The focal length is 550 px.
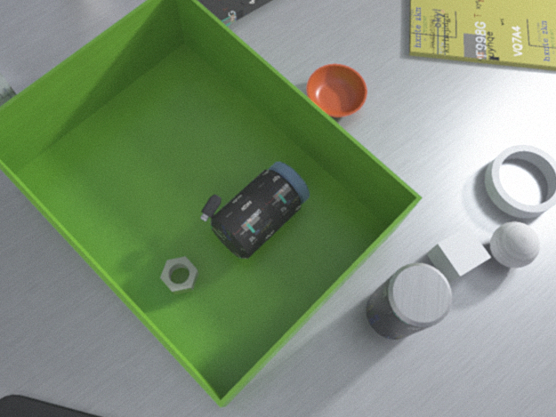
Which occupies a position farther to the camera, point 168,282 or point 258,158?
point 258,158

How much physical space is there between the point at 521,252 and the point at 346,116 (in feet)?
0.910

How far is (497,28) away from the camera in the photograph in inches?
31.97

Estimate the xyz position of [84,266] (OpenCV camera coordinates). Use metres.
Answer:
(-0.237, 0.071, 0.674)

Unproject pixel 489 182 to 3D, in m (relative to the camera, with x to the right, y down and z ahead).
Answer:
(0.277, -0.034, 0.723)

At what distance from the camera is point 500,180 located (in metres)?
0.713

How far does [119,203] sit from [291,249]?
0.741 feet

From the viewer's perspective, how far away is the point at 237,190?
714 millimetres

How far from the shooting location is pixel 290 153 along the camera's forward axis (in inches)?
28.94

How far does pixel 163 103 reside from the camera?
2.463ft

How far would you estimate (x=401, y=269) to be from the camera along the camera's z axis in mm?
568

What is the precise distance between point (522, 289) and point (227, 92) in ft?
1.521

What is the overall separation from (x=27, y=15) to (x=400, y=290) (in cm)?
64.7

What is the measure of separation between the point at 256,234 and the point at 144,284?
0.504 ft

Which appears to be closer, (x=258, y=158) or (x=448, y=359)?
(x=448, y=359)

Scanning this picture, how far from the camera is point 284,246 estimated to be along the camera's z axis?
0.692 meters

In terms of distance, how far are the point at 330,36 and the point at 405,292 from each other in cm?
42.1

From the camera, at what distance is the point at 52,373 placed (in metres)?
0.631

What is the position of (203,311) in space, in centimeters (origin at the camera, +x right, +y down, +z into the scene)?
(-9.0, 12.4, 66.0)

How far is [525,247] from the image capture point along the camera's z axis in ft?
2.139
